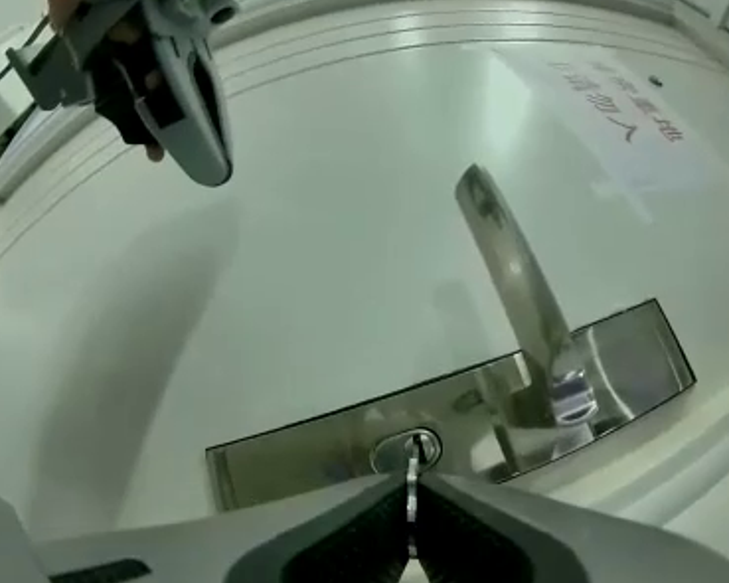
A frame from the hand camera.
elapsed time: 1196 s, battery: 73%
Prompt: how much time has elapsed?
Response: 1196 s

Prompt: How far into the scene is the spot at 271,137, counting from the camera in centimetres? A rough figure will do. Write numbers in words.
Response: thirty-two centimetres

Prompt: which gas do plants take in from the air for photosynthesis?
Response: carbon dioxide

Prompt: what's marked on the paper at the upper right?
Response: red chinese characters

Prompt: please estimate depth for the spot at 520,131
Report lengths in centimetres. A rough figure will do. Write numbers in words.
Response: twenty-seven centimetres

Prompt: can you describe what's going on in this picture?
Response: a gripper is holding a key up to the lock on a pale door, which has a shiny metal plate and a lever handle. another gripper, with a hand's fingers showing on it, is near the top left. there's also a paper sign with red writing stuck on the door.

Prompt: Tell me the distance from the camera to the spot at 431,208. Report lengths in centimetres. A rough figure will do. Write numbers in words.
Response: twenty-four centimetres

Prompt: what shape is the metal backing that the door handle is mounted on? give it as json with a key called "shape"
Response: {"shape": "long rectangle"}

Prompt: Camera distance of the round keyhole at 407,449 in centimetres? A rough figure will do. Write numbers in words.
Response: fifteen centimetres

